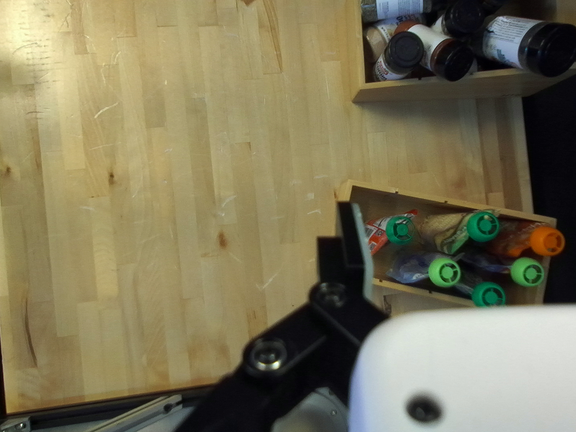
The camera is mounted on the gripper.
Depth to the point at (360, 371), please. I need it in millimeters.

Approx. 85 millimetres.

Work out whether the point at (492, 377) or the point at (31, 257) is the more distant one.

The point at (31, 257).

So how far away from us is the point at (511, 233) in this picture? I need it in millimeters.

Approx. 491 millimetres.

depth from camera for the point at (305, 62)
I need it in millimeters.

Approx. 601 millimetres.

Guess how far the point at (96, 152) is from the lens. I need it in millimeters.

Approx. 588 millimetres.

